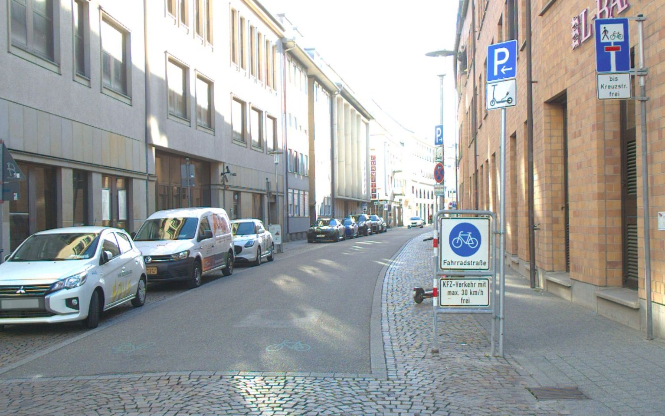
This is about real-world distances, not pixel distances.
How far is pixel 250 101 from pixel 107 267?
25.6 m

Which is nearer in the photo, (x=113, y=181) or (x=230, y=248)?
(x=230, y=248)

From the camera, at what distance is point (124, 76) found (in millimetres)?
21734

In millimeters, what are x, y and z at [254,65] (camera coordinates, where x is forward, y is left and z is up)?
(37143, 4104, 7164)

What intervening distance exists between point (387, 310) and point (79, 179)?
10287 millimetres

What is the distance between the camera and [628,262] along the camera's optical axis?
1055cm

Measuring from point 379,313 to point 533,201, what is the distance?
15.6 ft

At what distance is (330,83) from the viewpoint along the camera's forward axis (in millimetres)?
56230

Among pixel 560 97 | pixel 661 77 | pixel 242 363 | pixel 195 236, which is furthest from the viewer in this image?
pixel 195 236

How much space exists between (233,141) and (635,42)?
2575 cm

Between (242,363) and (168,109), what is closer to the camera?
(242,363)

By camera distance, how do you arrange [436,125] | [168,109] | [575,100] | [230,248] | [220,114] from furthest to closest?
1. [220,114]
2. [168,109]
3. [230,248]
4. [436,125]
5. [575,100]

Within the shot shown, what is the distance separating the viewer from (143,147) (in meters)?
22.9

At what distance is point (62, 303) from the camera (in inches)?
395

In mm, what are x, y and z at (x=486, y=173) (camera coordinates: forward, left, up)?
(28527, -6286, 1341)

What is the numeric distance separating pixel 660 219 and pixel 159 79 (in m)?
19.0

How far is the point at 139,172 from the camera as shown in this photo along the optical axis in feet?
73.3

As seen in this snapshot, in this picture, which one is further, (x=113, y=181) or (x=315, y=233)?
(x=315, y=233)

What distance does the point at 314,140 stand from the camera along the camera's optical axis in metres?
52.5

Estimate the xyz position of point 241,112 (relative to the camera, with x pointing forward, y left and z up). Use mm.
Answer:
(35055, 4548, 4540)

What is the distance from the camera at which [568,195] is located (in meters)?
13.6

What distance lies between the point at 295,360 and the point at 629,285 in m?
5.63

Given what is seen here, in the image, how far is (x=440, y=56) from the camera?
15015mm
